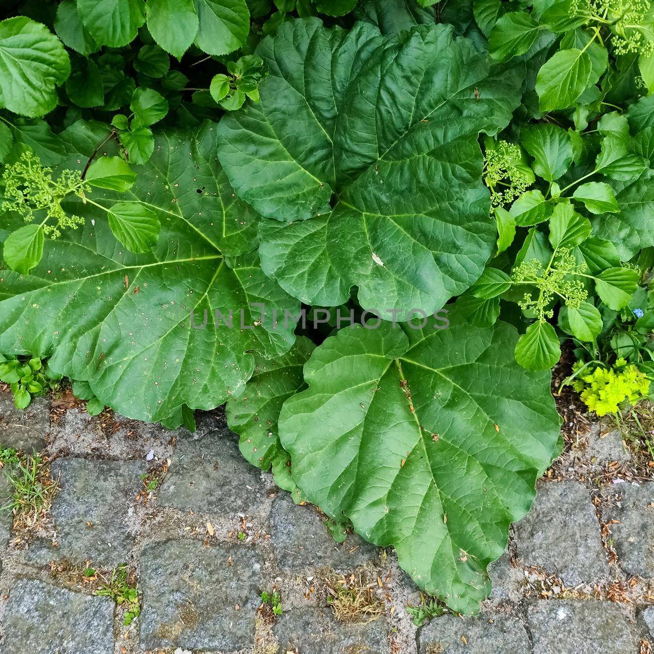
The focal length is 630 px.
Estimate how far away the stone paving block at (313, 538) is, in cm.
206.6
